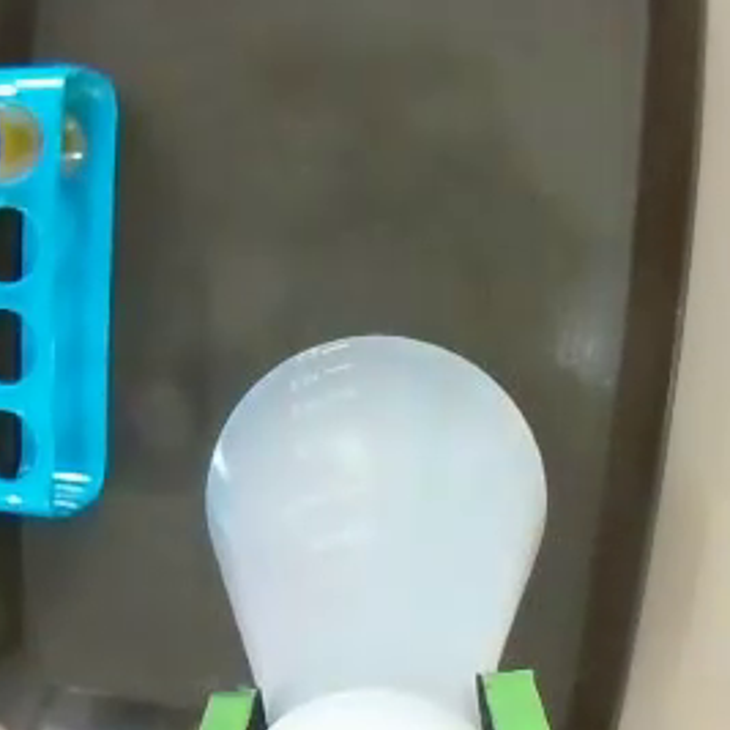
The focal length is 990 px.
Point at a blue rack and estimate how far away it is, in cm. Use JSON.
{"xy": [39, 293], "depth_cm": 35.4}
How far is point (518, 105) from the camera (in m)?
0.362
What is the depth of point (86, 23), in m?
0.381
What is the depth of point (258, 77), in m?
0.376
